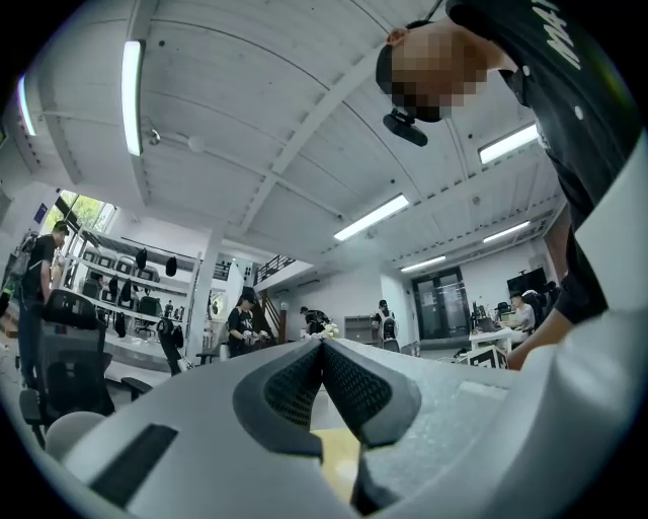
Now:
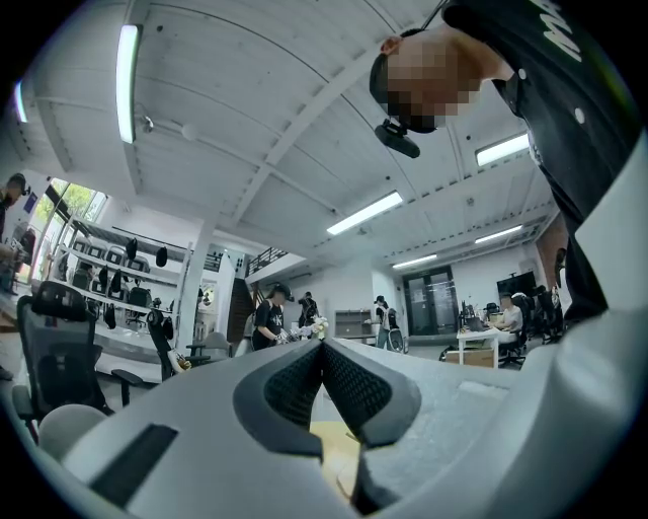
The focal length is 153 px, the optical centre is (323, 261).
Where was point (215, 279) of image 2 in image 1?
[223, 287]
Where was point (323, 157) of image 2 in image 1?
[328, 164]
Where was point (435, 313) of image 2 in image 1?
[446, 316]
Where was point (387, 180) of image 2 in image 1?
[392, 184]
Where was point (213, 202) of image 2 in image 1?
[220, 212]
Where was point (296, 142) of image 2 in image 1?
[300, 150]
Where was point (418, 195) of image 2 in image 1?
[424, 196]
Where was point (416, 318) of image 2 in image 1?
[427, 322]
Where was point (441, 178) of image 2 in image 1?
[446, 179]
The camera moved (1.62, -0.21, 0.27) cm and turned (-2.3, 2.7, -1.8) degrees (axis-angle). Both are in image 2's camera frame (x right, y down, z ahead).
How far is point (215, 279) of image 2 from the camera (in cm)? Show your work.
In image 1: (223, 287)
Lens distortion: too large to triangulate
Depth by eye: about 705.6 cm
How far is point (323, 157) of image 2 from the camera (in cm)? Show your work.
In image 1: (328, 164)
Lens distortion: too large to triangulate
Depth by eye: about 166.3 cm
